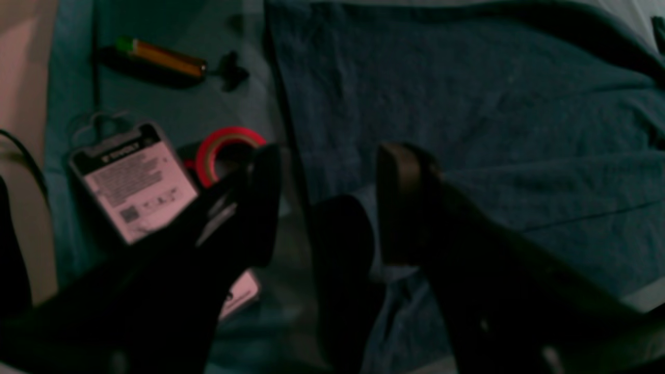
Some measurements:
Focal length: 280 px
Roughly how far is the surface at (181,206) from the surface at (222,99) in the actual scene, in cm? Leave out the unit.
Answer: 7.9
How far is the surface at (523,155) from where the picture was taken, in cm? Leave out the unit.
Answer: 24.0
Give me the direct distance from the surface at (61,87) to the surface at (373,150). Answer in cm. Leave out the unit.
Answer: 20.6
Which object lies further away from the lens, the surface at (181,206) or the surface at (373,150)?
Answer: surface at (373,150)
